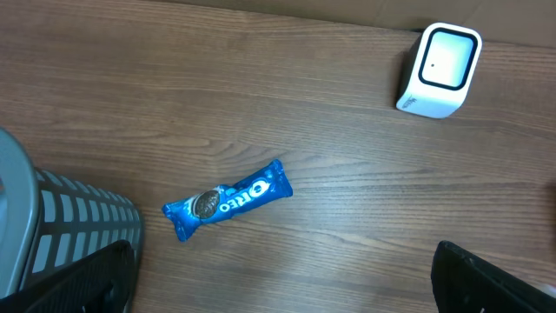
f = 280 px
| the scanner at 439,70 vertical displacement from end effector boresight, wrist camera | up: 0.3 cm |
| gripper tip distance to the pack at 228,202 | 33.9 cm |
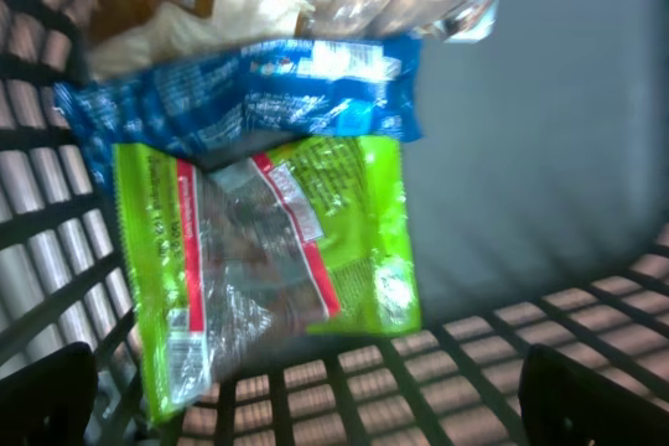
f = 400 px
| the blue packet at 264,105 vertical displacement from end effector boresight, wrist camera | up: 3.4 cm |
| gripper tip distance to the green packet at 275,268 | 12.5 cm |
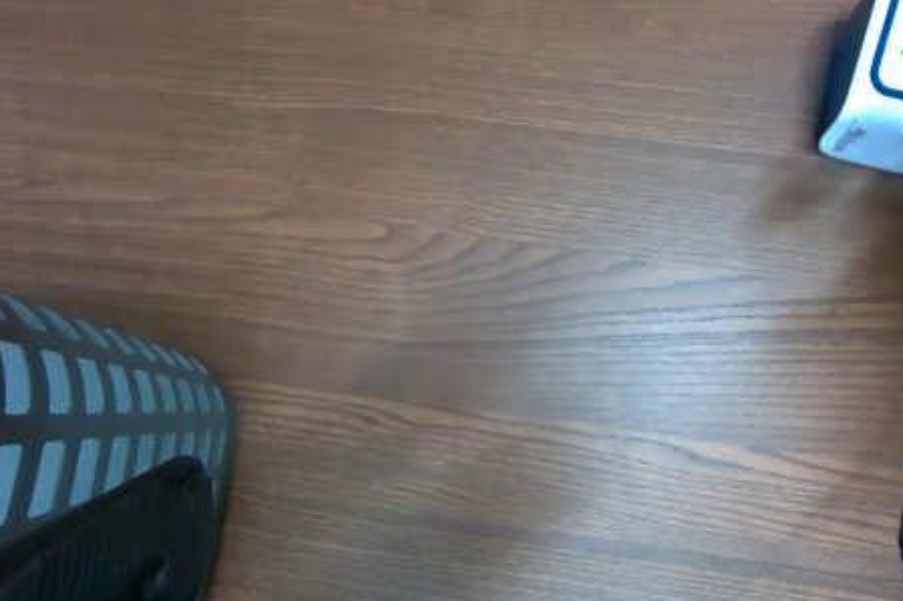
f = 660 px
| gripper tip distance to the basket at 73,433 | 24.3 cm |
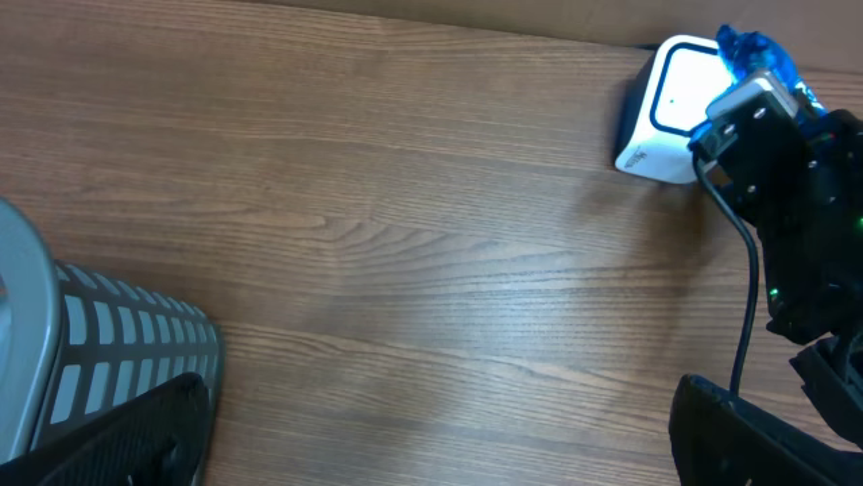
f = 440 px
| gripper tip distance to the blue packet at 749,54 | 36.4 cm |
